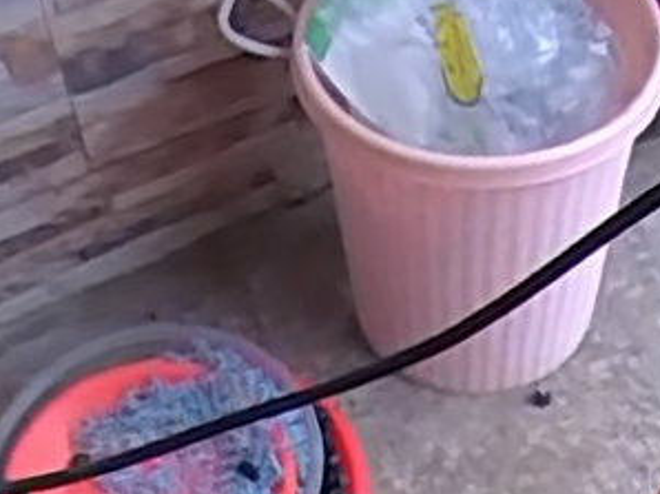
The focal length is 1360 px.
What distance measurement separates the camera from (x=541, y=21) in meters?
0.92

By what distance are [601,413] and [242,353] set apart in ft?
0.95

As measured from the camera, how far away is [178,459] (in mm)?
983

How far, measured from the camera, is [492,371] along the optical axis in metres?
1.08

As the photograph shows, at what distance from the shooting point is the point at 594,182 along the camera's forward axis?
946 millimetres

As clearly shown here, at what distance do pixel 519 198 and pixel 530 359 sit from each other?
0.22 m

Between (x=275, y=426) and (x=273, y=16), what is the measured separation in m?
0.31

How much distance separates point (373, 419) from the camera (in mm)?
1061

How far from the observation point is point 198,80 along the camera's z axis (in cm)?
109.6

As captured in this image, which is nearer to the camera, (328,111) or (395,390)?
(328,111)

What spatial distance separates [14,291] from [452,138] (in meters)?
0.41

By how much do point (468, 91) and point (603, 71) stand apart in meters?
0.11

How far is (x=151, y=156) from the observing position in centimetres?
112.0

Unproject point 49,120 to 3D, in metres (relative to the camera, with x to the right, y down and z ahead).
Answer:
(-0.204, -0.092, 1.036)

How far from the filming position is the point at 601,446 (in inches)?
41.54

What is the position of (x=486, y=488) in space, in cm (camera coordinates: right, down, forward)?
(11.9, 18.5, 102.6)

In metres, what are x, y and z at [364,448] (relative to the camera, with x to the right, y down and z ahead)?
(0.027, 0.157, 1.054)

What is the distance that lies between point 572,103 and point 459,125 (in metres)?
0.08

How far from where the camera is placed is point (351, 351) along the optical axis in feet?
3.71
